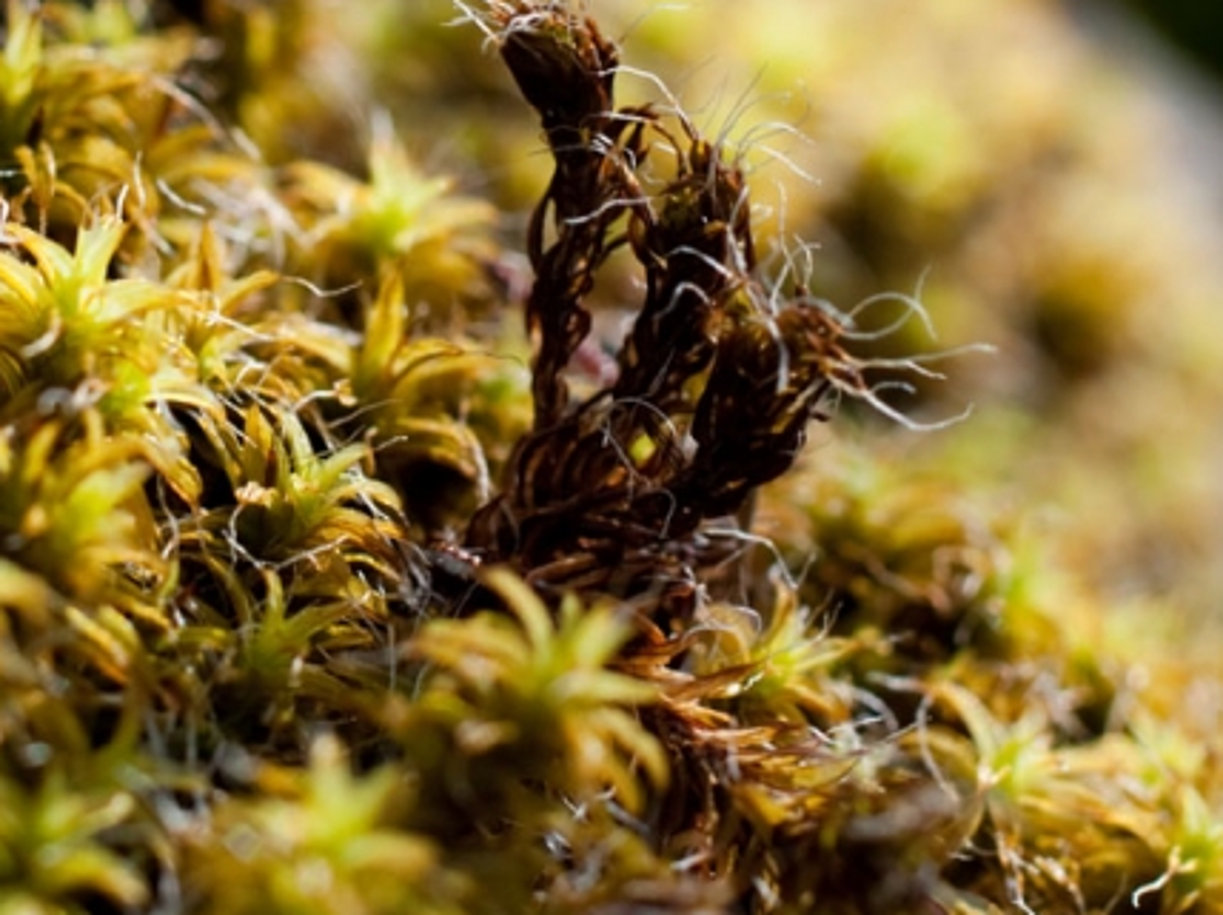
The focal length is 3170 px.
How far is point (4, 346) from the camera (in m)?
0.08
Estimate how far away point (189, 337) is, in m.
0.09
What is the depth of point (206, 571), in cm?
8.2
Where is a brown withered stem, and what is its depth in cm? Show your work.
Position in the image: (677, 346)
Edges: (585, 15), (677, 585)
Apparent span = sqrt((677 - 585)^2 + (585 - 15)^2) = 577 px
Actual span ≈ 1.5 cm
Depth = focal length * actual span / apparent span = 3170 * 1.5 / 577 = 8.2 cm
